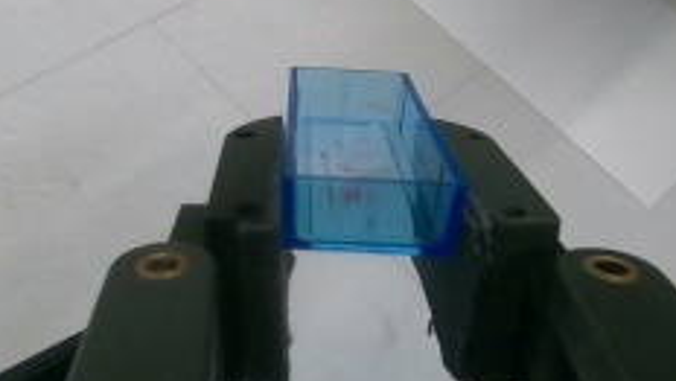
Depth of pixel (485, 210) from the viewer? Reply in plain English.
85 mm or so.
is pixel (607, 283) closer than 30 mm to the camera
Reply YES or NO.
NO
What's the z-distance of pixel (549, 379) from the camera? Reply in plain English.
Close to 81 mm.
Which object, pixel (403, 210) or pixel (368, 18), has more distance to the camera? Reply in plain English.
That's pixel (368, 18).
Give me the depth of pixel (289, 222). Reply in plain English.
Close to 89 mm.
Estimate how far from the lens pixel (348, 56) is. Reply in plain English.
About 240 mm from the camera.
